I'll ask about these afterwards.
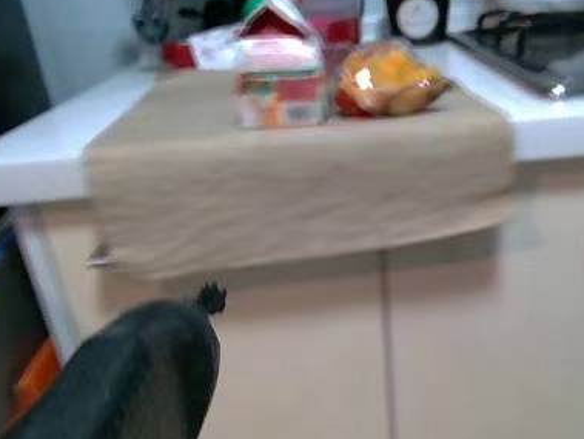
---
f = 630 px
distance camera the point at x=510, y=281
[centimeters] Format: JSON {"answer_cm": 54.0}
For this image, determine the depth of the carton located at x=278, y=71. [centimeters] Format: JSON {"answer_cm": 48.0}
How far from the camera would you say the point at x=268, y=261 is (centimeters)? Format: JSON {"answer_cm": 50.2}
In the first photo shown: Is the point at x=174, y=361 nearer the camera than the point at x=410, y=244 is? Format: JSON {"answer": true}
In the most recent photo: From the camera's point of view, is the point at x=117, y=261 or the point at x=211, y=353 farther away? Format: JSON {"answer": "point at x=117, y=261"}
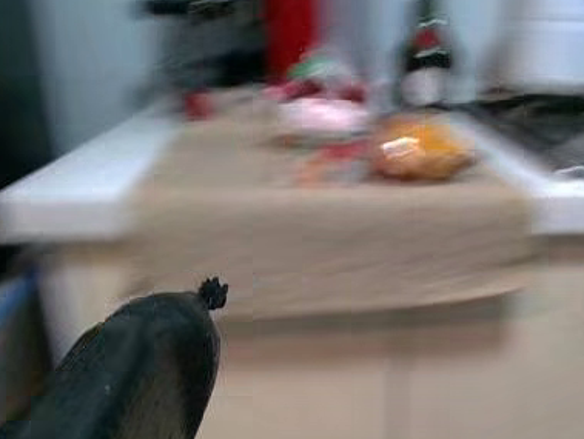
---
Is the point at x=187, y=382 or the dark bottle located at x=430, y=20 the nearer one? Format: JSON {"answer": "point at x=187, y=382"}
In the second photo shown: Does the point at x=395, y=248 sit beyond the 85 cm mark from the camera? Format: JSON {"answer": false}
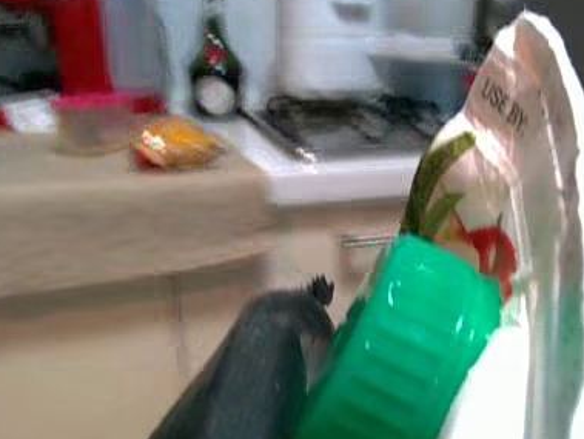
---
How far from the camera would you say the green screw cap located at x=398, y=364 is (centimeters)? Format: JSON {"answer_cm": 6.5}
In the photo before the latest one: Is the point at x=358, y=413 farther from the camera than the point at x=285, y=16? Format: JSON {"answer": false}
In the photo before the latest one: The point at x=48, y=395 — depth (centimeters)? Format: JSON {"answer_cm": 6.8}
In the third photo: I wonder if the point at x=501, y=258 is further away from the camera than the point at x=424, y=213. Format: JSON {"answer": false}
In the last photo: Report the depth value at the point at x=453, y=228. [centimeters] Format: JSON {"answer_cm": 8.9}
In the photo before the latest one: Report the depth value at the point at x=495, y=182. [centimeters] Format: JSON {"answer_cm": 52.7}
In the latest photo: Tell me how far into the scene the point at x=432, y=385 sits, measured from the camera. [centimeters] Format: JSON {"answer_cm": 6.4}
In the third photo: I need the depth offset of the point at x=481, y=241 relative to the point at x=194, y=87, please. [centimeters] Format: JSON {"answer_cm": -95.5}
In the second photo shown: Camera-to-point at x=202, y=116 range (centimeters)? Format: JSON {"answer_cm": 84.4}
